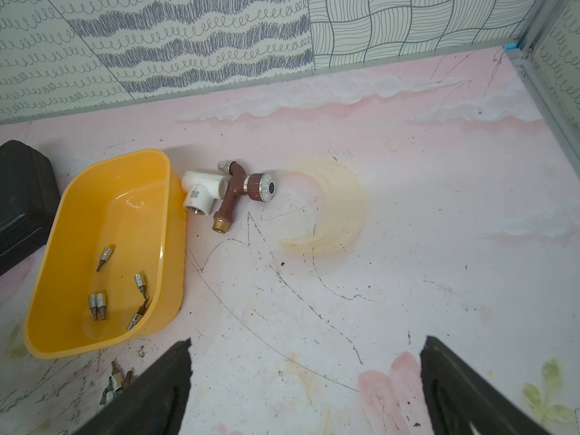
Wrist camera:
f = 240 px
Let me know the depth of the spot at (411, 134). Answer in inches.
14.5 in

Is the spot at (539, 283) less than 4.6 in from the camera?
no

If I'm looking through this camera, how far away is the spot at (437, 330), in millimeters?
262 mm

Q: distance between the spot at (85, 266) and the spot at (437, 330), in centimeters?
46.6 cm

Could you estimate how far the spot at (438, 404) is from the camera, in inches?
3.2 in

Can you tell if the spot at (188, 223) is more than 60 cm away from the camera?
no

